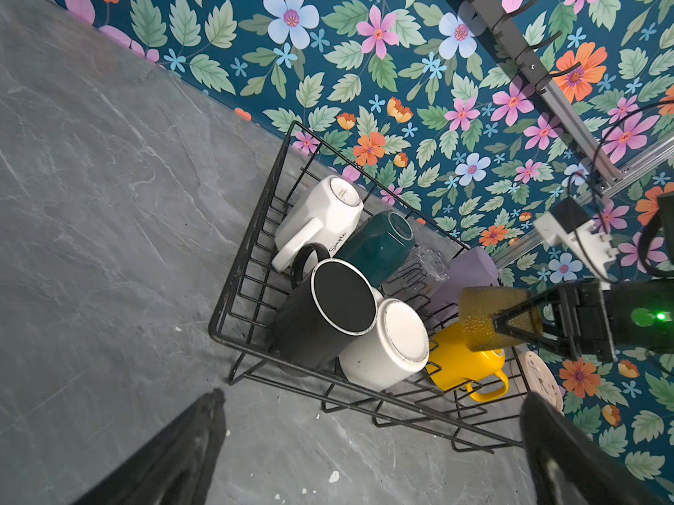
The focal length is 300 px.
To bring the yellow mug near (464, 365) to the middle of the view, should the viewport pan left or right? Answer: Right.
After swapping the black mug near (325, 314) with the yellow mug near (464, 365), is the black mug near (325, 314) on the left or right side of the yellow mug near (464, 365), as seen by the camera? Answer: Right.
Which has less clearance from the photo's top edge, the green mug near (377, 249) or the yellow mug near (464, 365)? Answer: The green mug.
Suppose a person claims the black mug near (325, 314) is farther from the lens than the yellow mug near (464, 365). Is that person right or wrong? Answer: Wrong.
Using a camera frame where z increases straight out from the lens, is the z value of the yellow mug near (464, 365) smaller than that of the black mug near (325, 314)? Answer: No.
